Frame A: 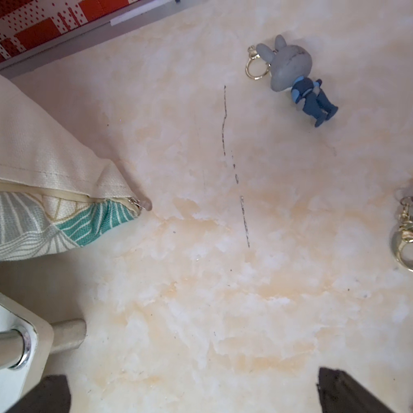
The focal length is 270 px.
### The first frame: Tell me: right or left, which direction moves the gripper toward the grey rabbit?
right

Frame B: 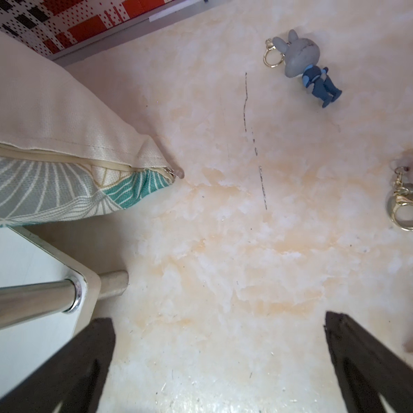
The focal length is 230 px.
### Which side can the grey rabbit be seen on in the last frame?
right

